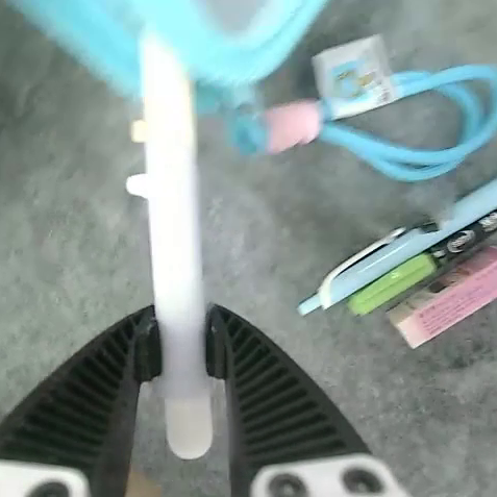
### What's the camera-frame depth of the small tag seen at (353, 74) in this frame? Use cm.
Roughly 19.8 centimetres

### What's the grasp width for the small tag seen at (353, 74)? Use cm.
Roughly 3.1 centimetres

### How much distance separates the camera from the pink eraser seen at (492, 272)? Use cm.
Roughly 21.5 centimetres

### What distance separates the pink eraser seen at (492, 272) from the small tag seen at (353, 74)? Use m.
Roughly 0.109 metres

